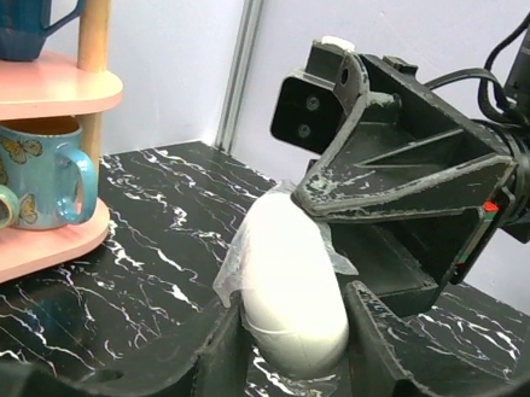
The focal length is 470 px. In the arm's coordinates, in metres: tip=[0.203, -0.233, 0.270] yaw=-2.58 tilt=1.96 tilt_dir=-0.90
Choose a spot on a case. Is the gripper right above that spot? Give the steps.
Case: pixel (289, 281)
Where the gripper would land: (297, 293)
Error right in the picture ≈ -0.007 m
Error up in the picture ≈ -0.028 m (measured parallel to the ground, though from here the point appears above the landing spot)
Picture right, in the arm's axes = (cos(yaw), sin(yaw)) = (cos(-2.58), sin(-2.58)) = (-0.846, -0.533)
Picture up, in the arm's axes = (-sin(yaw), cos(yaw)) = (0.533, -0.846)
Move = error right · picture right + error up · picture up = -0.007 · (-0.846, -0.533) + (-0.028) · (0.533, -0.846) = (-0.009, 0.027) m
New position = tip + move = (0.203, -0.233) + (-0.009, 0.027) = (0.194, -0.206) m
Length of the move = √((-0.009)² + 0.027²) = 0.028 m
Lined up (within 0.02 m)? 0.028 ≥ 0.02, so no
